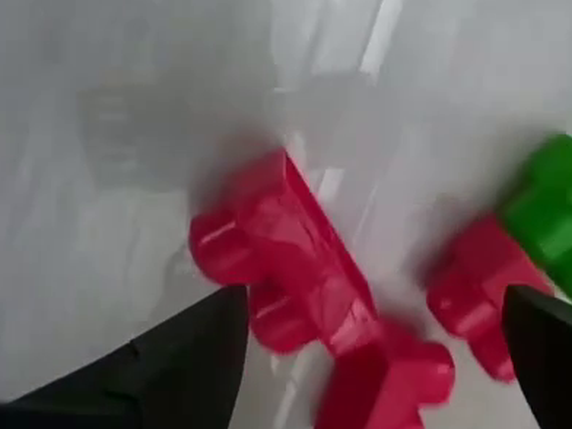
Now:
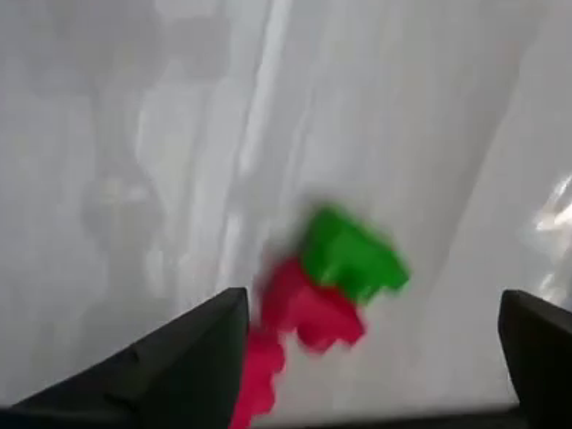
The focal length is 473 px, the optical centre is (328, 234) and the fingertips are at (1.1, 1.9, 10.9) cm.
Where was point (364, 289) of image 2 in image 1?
out of view
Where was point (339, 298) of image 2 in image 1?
[559, 289]
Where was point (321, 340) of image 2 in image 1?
[506, 361]
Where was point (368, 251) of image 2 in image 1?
out of view
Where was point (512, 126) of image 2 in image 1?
out of view
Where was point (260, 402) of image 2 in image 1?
out of view
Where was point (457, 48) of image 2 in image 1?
out of view
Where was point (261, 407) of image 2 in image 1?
out of view
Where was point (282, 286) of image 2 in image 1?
[468, 259]
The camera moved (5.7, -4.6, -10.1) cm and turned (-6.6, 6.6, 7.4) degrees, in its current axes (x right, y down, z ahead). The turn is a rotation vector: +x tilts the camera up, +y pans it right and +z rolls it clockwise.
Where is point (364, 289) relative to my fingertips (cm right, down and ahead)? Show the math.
Same point in image 1: out of view, so can't triangulate
Depth by eye: about 27.7 cm
Right of the camera = (x - centre x) * depth / focal length = (364 - 328) * 27.7 / 473 = 2.1 cm
Down from the camera = (y - centre y) * depth / focal length = (289 - 234) * 27.7 / 473 = 3.2 cm
Offset = (right, down, depth) - fingertips = (2.1, 3.2, 27.7) - (1.1, 1.9, 10.9) = (1.0, 1.3, 16.8) cm
Between the fingers? no
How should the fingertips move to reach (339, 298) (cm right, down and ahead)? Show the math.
Same point in image 1: (559, 289)
Lens distortion: small
Corrected for the turn = (559, 289) rotated by (6.6, -6.6, -7.4) degrees = (496, 208)
Parallax in x = 496 - 339 = 157 px
Pixels from centre = 496 - 328 = 168 px
Depth = (focal length * move right - pixels from centre * move ahead) / parallax = (473 * 5.7 - 168 * (-10.1)) / 157 = (2696.1 - (-1696.8)) / 157 = 4392.9 / 157 = 28.0 cm
Right of the camera = (x - centre x) * depth / focal length = (339 - 328) * 28.0 / 473 = 0.7 cm
Down from the camera = (y - centre y) * depth / focal length = (298 - 234) * 28.0 / 473 = 3.8 cm
Offset = (right, down, depth) - fingertips = (0.7, 3.8, 28.0) - (1.1, 1.9, 10.9) = (-0.4, 1.9, 17.1) cm
Between the fingers? no
